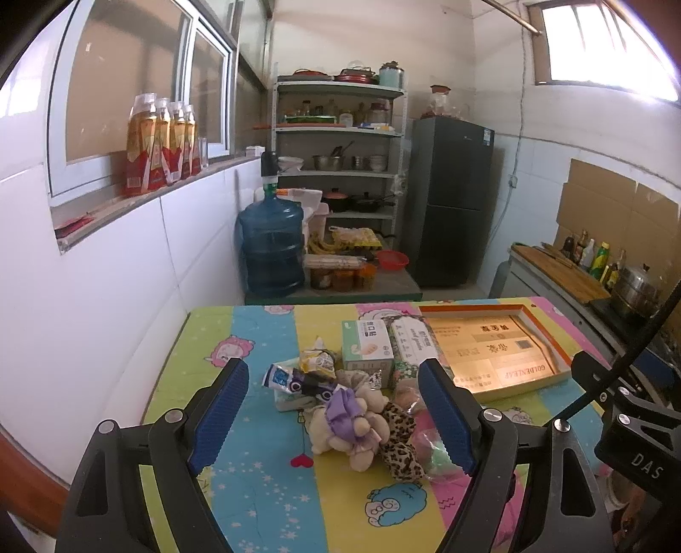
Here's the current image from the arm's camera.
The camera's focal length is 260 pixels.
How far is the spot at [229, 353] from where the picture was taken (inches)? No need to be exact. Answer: 17 inches
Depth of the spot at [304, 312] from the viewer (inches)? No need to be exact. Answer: 21 inches
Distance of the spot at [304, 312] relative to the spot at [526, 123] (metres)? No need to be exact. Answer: 2.23 metres
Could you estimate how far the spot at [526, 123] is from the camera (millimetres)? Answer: 1341 millimetres
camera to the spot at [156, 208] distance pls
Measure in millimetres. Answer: 382 millimetres
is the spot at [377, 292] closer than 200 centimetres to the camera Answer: yes
